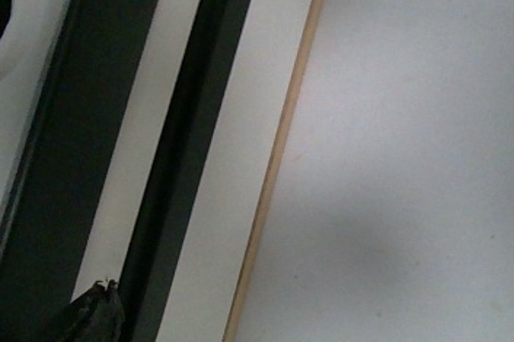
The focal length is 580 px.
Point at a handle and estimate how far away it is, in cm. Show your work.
Position in the image: (191, 101)
Endpoints: (174, 92), (220, 105)
Size in pixels = √((220 − 174)² + (105 − 92)²) = 48 px
Actual size ≈ 1.4 cm
Distance from the camera = focal length × actual size ÷ size in pixels = 580 × 1.4 ÷ 48 = 16.9 cm
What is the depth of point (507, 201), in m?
0.265
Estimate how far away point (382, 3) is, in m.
0.298
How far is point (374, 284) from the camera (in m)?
0.274
